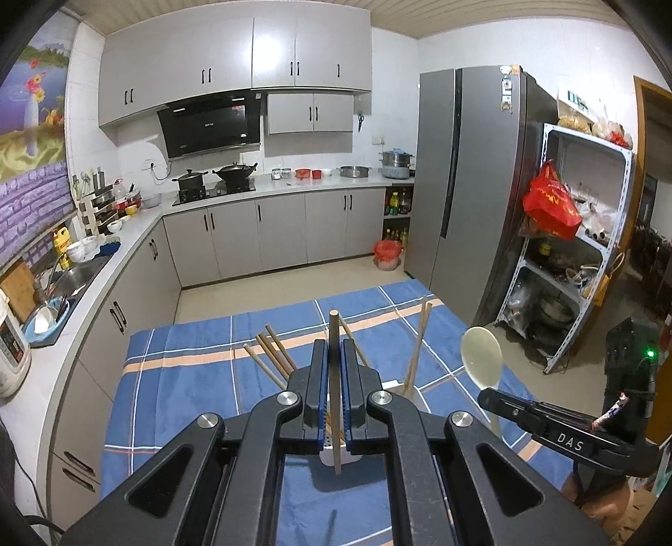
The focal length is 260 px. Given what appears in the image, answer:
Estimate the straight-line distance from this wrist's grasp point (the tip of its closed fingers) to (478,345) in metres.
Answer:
0.136

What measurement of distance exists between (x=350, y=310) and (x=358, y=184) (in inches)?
72.02

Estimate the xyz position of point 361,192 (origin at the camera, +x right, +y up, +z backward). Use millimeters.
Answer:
(241, 789, -2222)

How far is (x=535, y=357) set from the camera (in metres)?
1.346

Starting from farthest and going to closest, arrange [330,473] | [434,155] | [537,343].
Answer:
1. [434,155]
2. [537,343]
3. [330,473]

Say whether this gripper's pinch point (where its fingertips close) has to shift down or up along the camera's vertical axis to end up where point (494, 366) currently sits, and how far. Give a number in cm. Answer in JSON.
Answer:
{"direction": "down", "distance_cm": 3.8}

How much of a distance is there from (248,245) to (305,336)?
1737mm

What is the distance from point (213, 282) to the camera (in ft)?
7.108

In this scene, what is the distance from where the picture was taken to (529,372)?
125.6cm

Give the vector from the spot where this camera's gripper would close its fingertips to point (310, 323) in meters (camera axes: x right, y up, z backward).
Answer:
(-0.055, -0.066, -0.459)

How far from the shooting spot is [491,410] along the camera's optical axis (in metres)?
0.165

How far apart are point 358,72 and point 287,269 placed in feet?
6.518

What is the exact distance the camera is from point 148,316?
3.937 feet

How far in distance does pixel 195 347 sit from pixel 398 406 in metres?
0.556

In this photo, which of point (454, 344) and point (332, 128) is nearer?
point (454, 344)

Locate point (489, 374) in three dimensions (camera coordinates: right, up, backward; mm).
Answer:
(132, -80, -181)

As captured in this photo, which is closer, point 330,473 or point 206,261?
point 330,473

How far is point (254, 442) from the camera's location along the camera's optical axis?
0.058 meters

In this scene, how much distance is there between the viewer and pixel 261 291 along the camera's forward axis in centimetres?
207.6

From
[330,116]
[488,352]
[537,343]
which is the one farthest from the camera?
[330,116]

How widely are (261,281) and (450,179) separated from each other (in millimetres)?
1719

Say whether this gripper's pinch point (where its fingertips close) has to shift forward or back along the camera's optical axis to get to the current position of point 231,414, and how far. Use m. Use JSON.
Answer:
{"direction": "forward", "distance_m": 0.245}

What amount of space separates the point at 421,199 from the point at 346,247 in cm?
88.0

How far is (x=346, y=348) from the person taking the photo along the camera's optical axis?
11.2 cm

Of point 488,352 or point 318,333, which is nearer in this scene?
point 488,352

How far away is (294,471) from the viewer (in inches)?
11.80

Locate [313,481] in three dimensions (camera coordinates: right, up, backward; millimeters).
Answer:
(-31, -290, -288)
